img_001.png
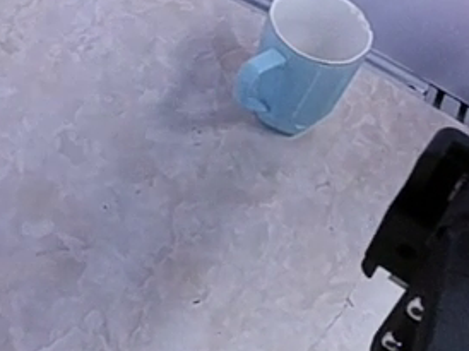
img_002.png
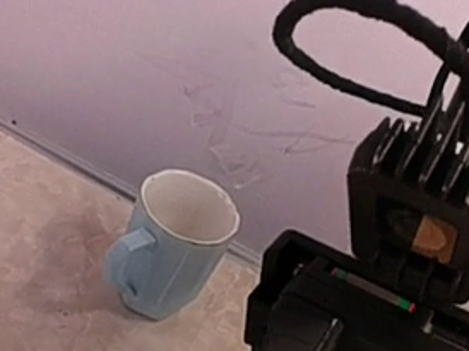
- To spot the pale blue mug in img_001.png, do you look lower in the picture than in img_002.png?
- no
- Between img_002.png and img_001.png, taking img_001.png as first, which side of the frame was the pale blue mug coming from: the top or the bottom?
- the top
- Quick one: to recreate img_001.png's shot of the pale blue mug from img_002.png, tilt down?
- yes
